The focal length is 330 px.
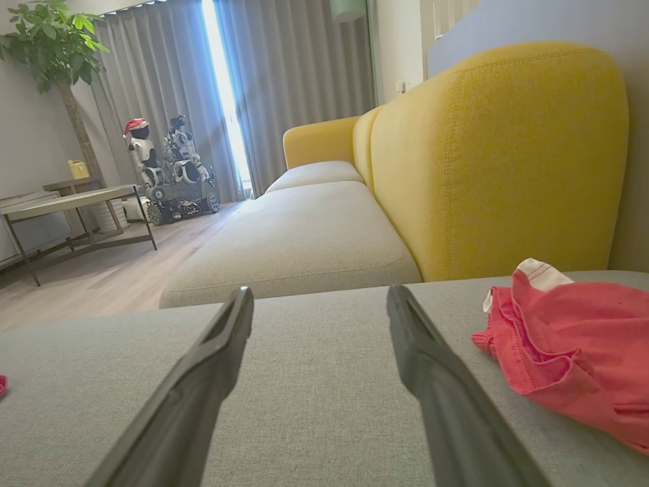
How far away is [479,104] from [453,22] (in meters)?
1.38

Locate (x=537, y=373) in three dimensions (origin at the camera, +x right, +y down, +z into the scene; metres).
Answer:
(0.141, 0.086, 0.215)

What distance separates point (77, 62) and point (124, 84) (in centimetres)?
76.3

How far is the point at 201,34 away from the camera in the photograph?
341.4 cm

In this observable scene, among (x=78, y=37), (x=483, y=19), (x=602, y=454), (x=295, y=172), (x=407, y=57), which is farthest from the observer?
(x=78, y=37)

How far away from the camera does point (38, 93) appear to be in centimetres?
285.0

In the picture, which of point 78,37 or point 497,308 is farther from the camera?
point 78,37

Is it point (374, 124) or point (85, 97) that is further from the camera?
point (85, 97)

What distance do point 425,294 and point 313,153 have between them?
8.671 ft

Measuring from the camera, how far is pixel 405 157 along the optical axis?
2.557ft

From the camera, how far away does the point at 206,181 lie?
11.142 feet

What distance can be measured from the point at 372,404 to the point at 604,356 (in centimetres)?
16.1

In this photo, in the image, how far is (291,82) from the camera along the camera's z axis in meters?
3.52

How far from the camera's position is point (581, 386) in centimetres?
19.1

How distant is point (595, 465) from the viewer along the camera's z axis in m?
0.19

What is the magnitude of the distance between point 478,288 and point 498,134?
25.1cm

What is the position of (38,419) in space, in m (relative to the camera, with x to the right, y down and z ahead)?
(-0.268, 0.164, 0.283)

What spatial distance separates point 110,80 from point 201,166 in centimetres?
141.8

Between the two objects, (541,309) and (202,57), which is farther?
(202,57)

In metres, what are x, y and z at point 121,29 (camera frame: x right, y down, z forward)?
(-2.070, -2.183, 3.429)

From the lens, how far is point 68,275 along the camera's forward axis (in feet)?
6.61

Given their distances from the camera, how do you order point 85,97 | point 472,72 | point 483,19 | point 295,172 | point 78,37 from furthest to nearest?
point 85,97 > point 78,37 > point 295,172 > point 483,19 > point 472,72

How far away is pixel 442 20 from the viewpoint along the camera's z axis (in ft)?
5.25
